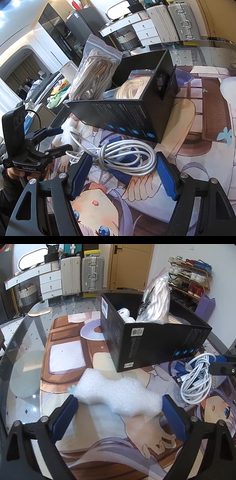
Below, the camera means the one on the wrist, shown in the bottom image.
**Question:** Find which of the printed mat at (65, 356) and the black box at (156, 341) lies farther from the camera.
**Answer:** the printed mat

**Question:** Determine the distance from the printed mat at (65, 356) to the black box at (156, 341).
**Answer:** 5.2 in

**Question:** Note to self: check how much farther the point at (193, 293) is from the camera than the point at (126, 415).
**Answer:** 35.8 in

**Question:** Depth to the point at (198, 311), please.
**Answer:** 40.5 in

